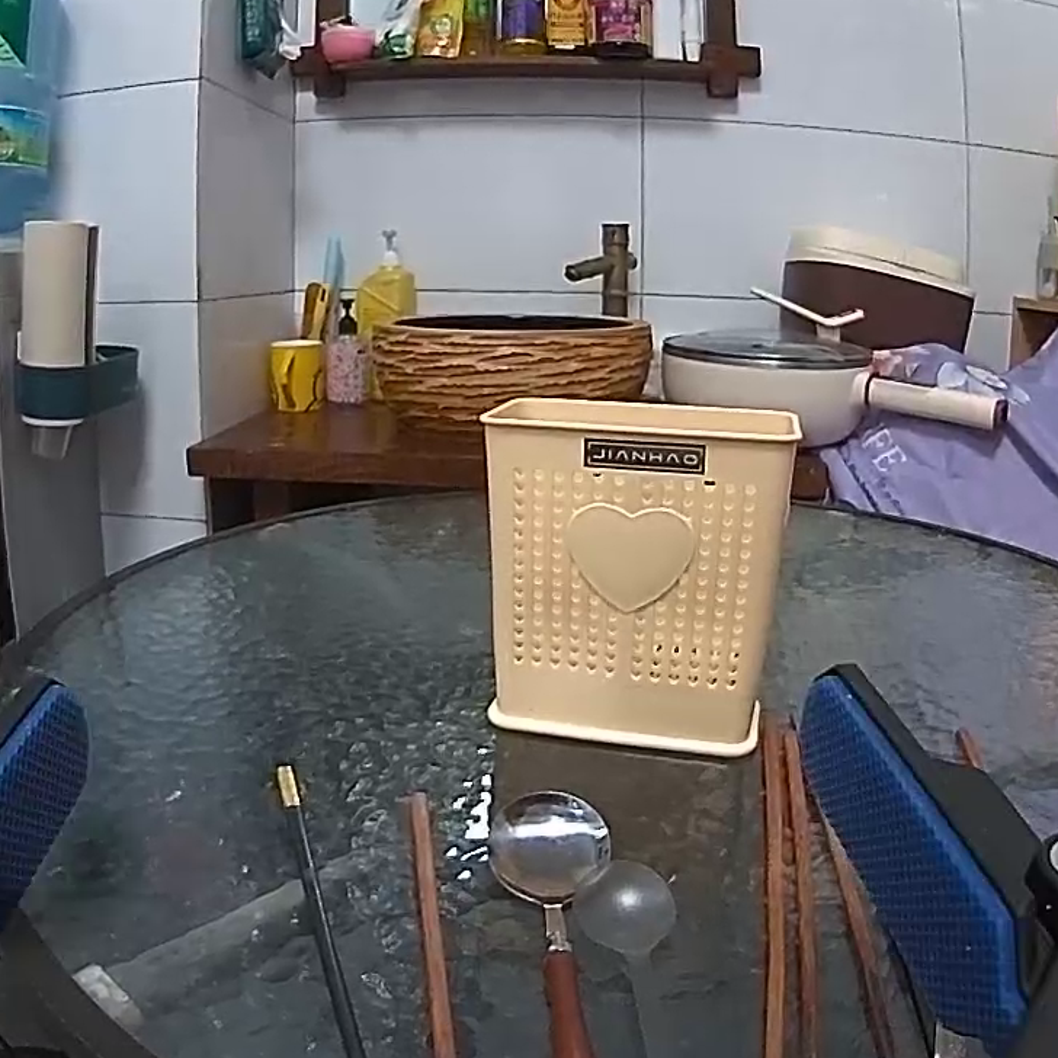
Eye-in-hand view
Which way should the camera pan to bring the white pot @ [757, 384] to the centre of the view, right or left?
right

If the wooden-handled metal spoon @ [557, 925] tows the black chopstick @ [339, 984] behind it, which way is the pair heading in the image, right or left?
right

